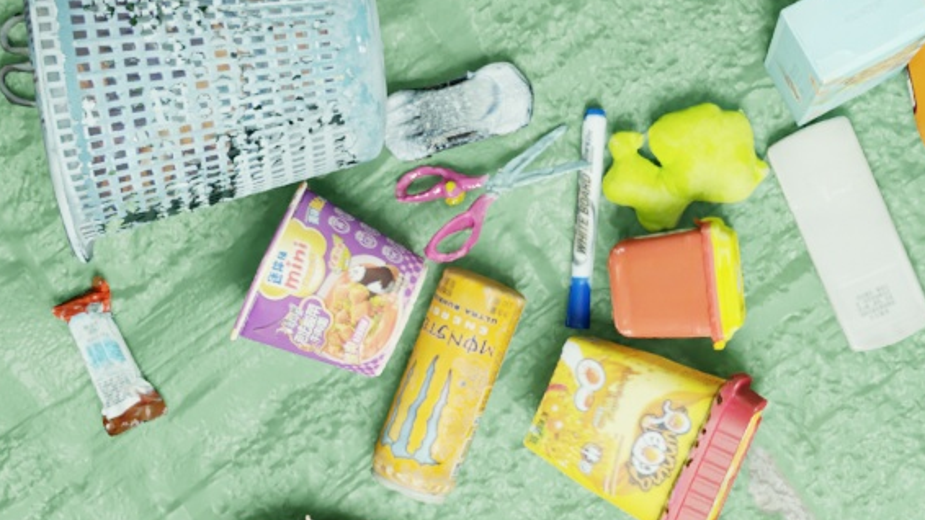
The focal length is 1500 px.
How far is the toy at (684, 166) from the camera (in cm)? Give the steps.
Opposite edges: (603, 193), (753, 133)
Physical size ≈ 10.6 cm
Size in pixels = sqrt((753 - 603)^2 + (193 - 133)^2) = 162 px
Depth = focal length * physical size / size in pixels = 1500 * 10.6 / 162 = 98.1 cm
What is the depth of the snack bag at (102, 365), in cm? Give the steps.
Opposite edges: (82, 292), (139, 424)
Physical size ≈ 9.7 cm
Size in pixels = sqrt((139 - 82)^2 + (424 - 292)^2) = 144 px
Depth = focal length * physical size / size in pixels = 1500 * 9.7 / 144 = 101.0 cm
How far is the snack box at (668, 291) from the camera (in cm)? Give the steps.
Opposite edges: (609, 283), (743, 283)
Physical size ≈ 8.5 cm
Size in pixels = 743 - 609 = 134 px
Depth = focal length * physical size / size in pixels = 1500 * 8.5 / 134 = 95.1 cm
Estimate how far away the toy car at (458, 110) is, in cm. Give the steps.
Opposite edges: (385, 132), (532, 90)
Physical size ≈ 10.2 cm
Size in pixels = sqrt((532 - 385)^2 + (132 - 90)^2) = 153 px
Depth = focal length * physical size / size in pixels = 1500 * 10.2 / 153 = 100.0 cm
